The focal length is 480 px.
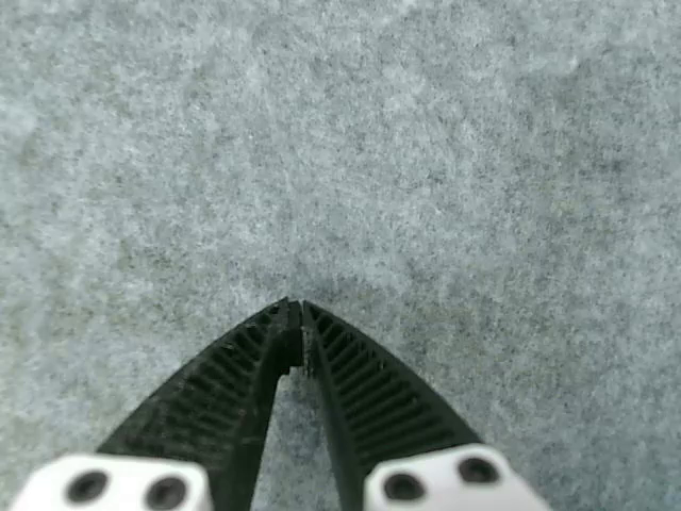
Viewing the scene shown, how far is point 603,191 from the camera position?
14.8 centimetres

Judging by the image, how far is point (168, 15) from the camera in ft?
0.443

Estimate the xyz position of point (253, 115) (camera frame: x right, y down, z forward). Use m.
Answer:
(-0.023, -0.038, 0.137)

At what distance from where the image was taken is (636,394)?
0.147 metres

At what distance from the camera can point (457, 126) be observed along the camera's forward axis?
14.4 centimetres

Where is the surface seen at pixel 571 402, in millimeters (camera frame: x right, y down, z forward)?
(71, 46, 145)

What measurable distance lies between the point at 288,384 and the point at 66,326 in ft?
0.201

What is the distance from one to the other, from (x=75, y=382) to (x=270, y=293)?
56mm

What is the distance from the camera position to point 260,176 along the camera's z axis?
136 millimetres

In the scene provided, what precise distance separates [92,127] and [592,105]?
0.146m

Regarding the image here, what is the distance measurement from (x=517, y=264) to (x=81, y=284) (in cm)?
12.3

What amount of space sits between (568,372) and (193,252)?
115 millimetres

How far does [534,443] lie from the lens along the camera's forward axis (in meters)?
0.143

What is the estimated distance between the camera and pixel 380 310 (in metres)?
0.139

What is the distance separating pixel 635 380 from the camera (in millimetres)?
147

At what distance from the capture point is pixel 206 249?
0.134 meters

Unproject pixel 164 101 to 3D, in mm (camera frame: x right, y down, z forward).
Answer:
(-47, -41, 134)

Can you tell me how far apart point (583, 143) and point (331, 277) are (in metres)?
0.088
